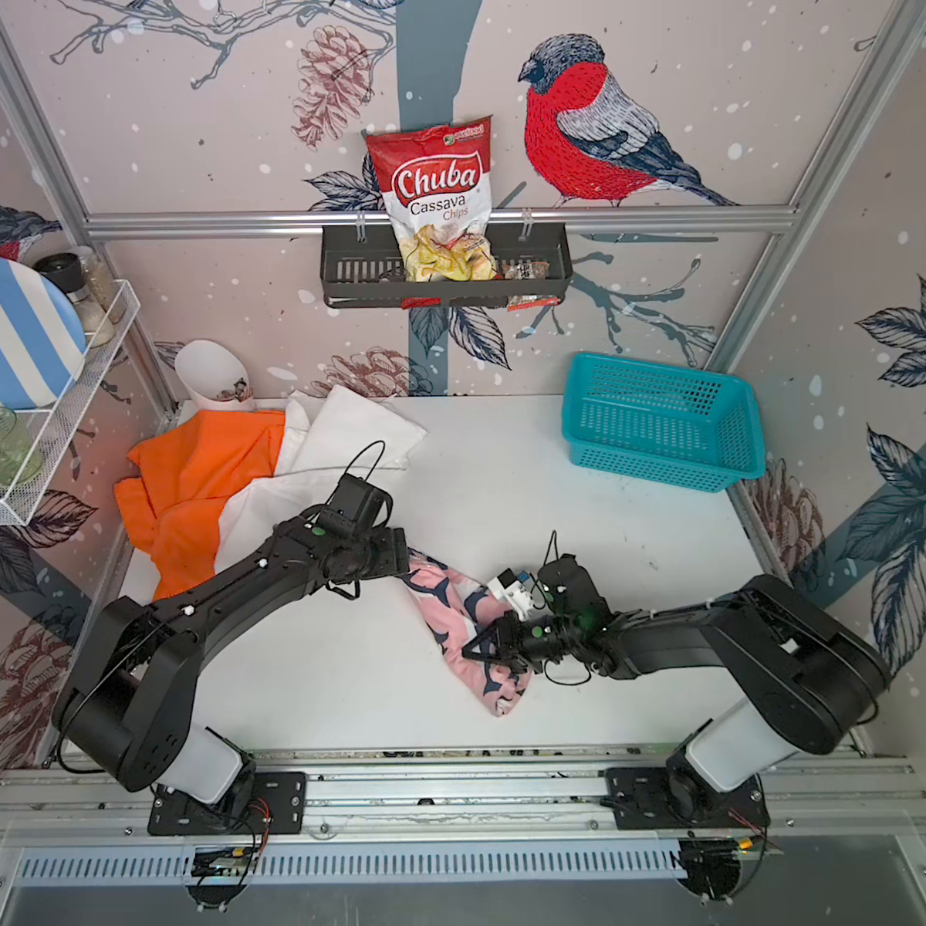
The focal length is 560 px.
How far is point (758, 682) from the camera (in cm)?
47.7
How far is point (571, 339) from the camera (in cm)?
119.2
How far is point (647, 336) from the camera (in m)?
1.192
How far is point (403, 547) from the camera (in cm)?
80.6
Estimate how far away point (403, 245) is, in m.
0.895
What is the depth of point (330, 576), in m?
0.642
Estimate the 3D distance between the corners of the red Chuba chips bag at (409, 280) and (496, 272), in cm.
14.0
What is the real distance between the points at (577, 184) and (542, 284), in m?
0.194
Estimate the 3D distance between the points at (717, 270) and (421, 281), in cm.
60.9
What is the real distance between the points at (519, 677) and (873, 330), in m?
0.720
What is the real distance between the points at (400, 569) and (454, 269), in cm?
46.5
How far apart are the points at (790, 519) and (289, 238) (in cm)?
103.1
